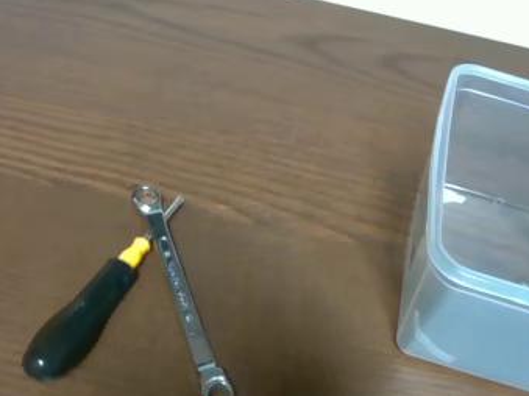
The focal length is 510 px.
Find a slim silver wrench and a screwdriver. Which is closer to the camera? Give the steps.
Slim silver wrench: pixel (147, 200), depth: about 35.3 cm
Screwdriver: pixel (64, 340), depth: about 26.3 cm
Compare the depths: 26.3 < 35.3
Answer: screwdriver
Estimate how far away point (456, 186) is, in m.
0.409
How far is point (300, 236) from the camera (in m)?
0.360
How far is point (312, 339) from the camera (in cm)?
30.7
